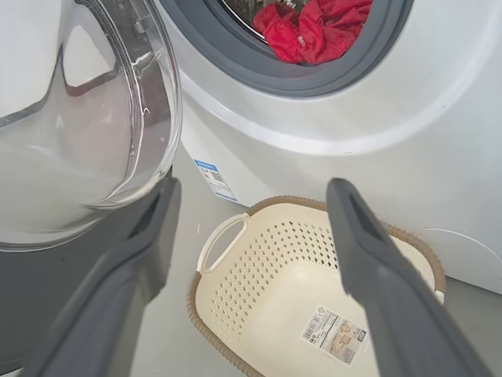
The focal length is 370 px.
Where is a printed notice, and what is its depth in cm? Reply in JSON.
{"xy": [331, 331], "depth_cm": 54.2}
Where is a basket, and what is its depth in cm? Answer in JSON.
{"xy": [274, 314], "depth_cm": 60.0}
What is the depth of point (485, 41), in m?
0.28
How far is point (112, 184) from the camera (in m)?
0.33
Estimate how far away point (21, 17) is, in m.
0.27
